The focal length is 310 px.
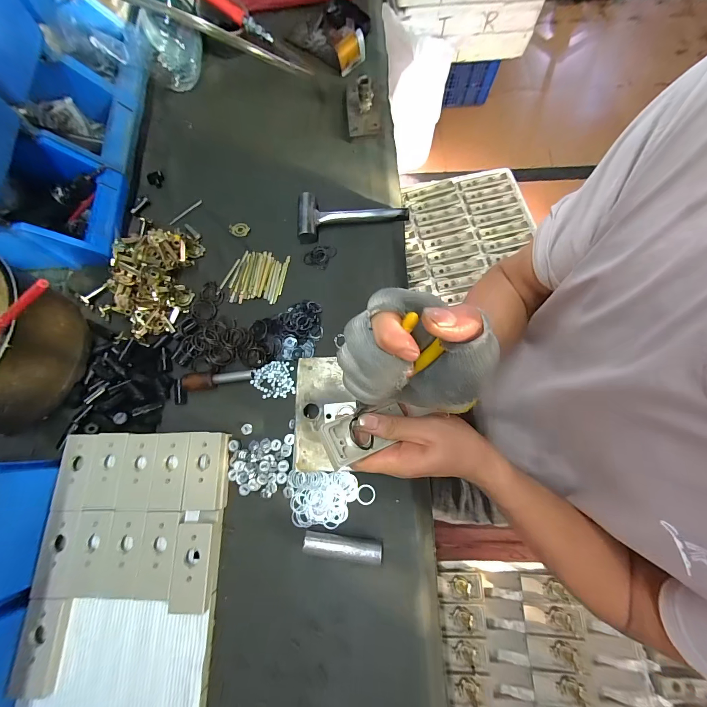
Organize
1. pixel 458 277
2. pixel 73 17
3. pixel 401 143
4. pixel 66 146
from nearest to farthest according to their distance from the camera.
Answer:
pixel 66 146
pixel 73 17
pixel 458 277
pixel 401 143

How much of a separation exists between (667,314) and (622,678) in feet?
2.314

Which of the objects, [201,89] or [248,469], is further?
[201,89]

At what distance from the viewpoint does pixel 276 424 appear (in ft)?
1.426

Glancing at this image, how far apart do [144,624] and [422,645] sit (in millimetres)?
332

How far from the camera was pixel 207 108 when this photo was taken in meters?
0.654

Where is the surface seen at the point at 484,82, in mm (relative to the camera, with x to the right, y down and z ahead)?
(631, -1310, 1510)

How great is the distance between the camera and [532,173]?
4.796 feet

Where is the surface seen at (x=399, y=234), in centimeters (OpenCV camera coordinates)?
(7.5, -19.4, 51.0)

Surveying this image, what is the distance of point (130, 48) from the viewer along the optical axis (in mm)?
569

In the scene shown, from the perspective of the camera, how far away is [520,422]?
15.26 inches

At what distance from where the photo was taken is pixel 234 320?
0.476m

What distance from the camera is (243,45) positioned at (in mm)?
417

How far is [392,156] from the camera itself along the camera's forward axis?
54.3cm

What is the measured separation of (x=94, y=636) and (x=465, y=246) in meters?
1.090

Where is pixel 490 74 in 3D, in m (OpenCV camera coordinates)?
(0.647, -1.322, 1.482)

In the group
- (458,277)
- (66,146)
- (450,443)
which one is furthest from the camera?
(458,277)

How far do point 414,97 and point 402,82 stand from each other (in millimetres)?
89

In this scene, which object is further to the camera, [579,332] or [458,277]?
[458,277]

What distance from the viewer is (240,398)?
17.61 inches

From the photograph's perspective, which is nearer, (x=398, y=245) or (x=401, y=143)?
(x=398, y=245)

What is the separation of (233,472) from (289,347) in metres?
0.185

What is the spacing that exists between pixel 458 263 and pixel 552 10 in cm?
209.0
